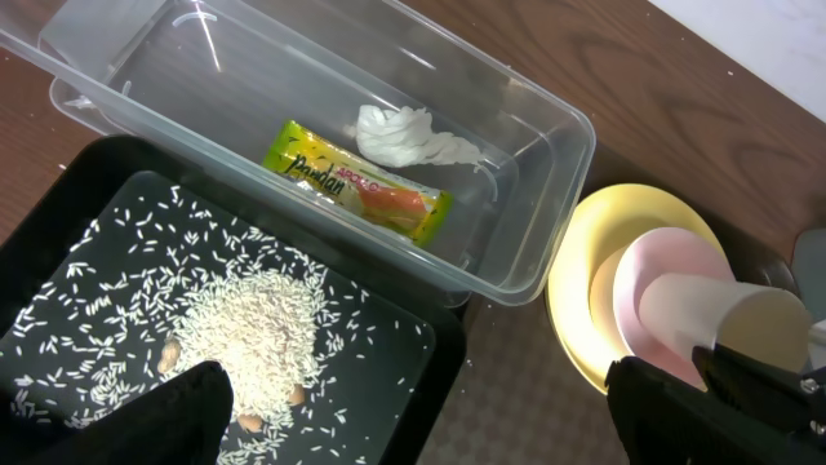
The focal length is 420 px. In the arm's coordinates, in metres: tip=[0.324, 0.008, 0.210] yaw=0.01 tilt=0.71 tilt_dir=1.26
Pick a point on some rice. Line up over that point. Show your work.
Rice: pixel (252, 336)
Going straight down, the gripper lands at: (336, 341)
Gap right in the image ≈ -0.057 m
Gap up in the image ≈ 0.003 m
Image right, in the arm's axes = (cos(yaw), sin(yaw)) = (cos(0.01), sin(0.01)) = (1.000, 0.010)
Image up, in the arm's axes = (-sin(yaw), cos(yaw)) = (-0.010, 1.000)
Move = gap right × image right + gap up × image up = -0.057 × (1.000, 0.010) + 0.003 × (-0.010, 1.000) = (-0.057, 0.002) m
Target = tip + move = (0.324, 0.008) + (-0.057, 0.002) = (0.267, 0.010) m
Distance to move = √((-0.057)² + 0.002²) = 0.057 m
Lined up to begin with (within 0.02 m)? 0.057 ≥ 0.02, so no
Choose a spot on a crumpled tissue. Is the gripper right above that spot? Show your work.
Crumpled tissue: pixel (403, 134)
Going straight down, the gripper lands at: (336, 341)
Gap right in the image ≈ 0.037 m
Gap up in the image ≈ 0.146 m
Image right, in the arm's axes = (cos(yaw), sin(yaw)) = (cos(0.01), sin(0.01)) = (1.000, 0.010)
Image up, in the arm's axes = (-sin(yaw), cos(yaw)) = (-0.010, 1.000)
Move = gap right × image right + gap up × image up = 0.037 × (1.000, 0.010) + 0.146 × (-0.010, 1.000) = (0.036, 0.146) m
Target = tip + move = (0.324, 0.008) + (0.036, 0.146) = (0.360, 0.154) m
Distance to move = √(0.036² + 0.146²) = 0.150 m
Lined up (within 0.02 m)? 0.150 ≥ 0.02, so no
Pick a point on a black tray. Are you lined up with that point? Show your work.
Black tray: pixel (87, 216)
Going straight down, the gripper lands at: (336, 341)
Gap right in the image ≈ -0.167 m
Gap up in the image ≈ 0.080 m
Image right, in the arm's axes = (cos(yaw), sin(yaw)) = (cos(0.01), sin(0.01)) = (1.000, 0.010)
Image up, in the arm's axes = (-sin(yaw), cos(yaw)) = (-0.010, 1.000)
Move = gap right × image right + gap up × image up = -0.167 × (1.000, 0.010) + 0.080 × (-0.010, 1.000) = (-0.168, 0.078) m
Target = tip + move = (0.324, 0.008) + (-0.168, 0.078) = (0.156, 0.086) m
Distance to move = √((-0.168)² + 0.078²) = 0.185 m
Lined up (within 0.02 m)? 0.185 ≥ 0.02, so no
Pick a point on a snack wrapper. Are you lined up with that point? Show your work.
Snack wrapper: pixel (359, 184)
Going straight down, the gripper lands at: (336, 341)
Gap right in the image ≈ 0.010 m
Gap up in the image ≈ 0.113 m
Image right, in the arm's axes = (cos(yaw), sin(yaw)) = (cos(0.01), sin(0.01)) = (1.000, 0.010)
Image up, in the arm's axes = (-sin(yaw), cos(yaw)) = (-0.010, 1.000)
Move = gap right × image right + gap up × image up = 0.010 × (1.000, 0.010) + 0.113 × (-0.010, 1.000) = (0.009, 0.113) m
Target = tip + move = (0.324, 0.008) + (0.009, 0.113) = (0.333, 0.121) m
Distance to move = √(0.009² + 0.113²) = 0.113 m
Lined up (within 0.02 m)? 0.113 ≥ 0.02, so no
